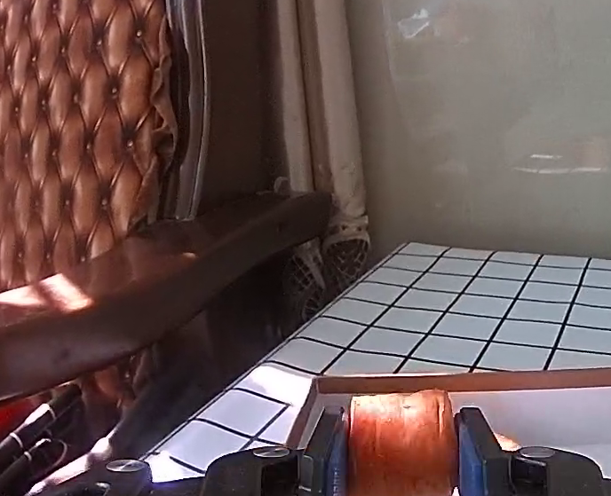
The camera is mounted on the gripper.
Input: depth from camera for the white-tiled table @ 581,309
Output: 19.1in.
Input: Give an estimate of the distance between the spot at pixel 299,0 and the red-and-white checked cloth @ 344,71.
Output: I don't see a red-and-white checked cloth.
